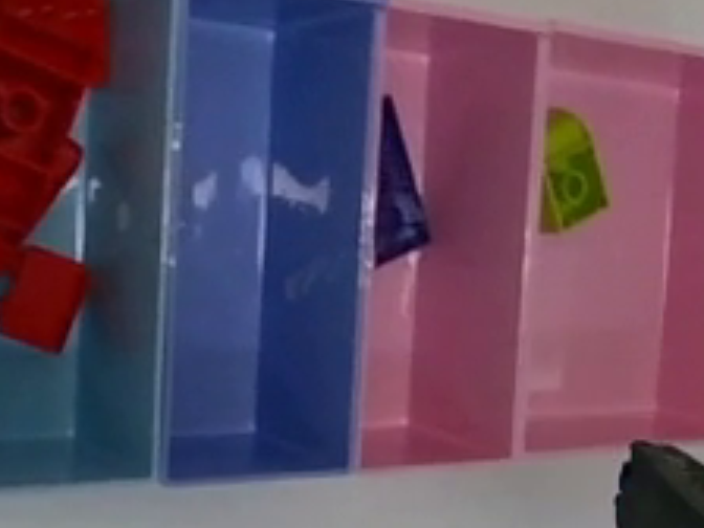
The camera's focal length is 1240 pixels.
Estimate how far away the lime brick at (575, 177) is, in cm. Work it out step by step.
True size ≈ 4.9 cm
Opposite edges: (575, 114), (575, 227)
Size in the image = 227 - 114 = 113 px
Depth = focal length × true size / size in the image = 1240 × 4.9 / 113 = 53.8 cm
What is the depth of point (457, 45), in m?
0.487
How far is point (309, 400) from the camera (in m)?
0.456
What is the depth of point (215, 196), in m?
0.473
